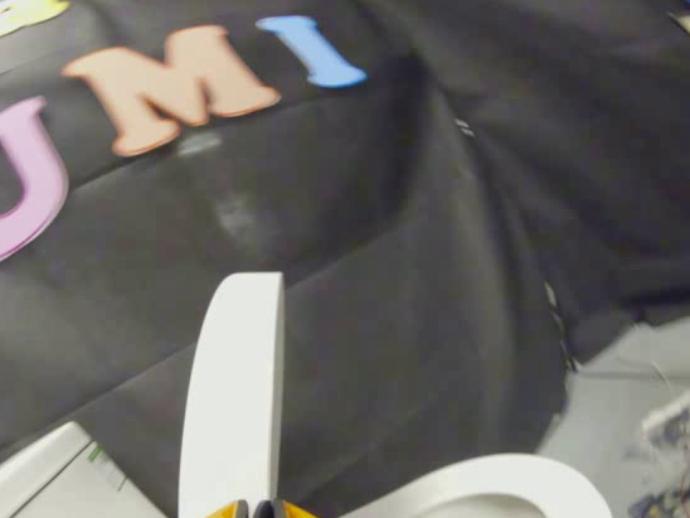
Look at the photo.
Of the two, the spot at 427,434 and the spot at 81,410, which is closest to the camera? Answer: The spot at 81,410.
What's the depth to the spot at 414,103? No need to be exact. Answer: About 99 centimetres.
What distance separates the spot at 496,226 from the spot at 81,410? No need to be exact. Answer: About 101 centimetres.
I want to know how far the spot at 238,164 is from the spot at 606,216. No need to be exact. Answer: About 95 centimetres.
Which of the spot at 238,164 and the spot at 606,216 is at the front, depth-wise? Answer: The spot at 238,164.
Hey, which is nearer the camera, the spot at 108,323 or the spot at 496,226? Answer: The spot at 108,323.
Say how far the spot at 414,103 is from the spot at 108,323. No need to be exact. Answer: About 90 centimetres.
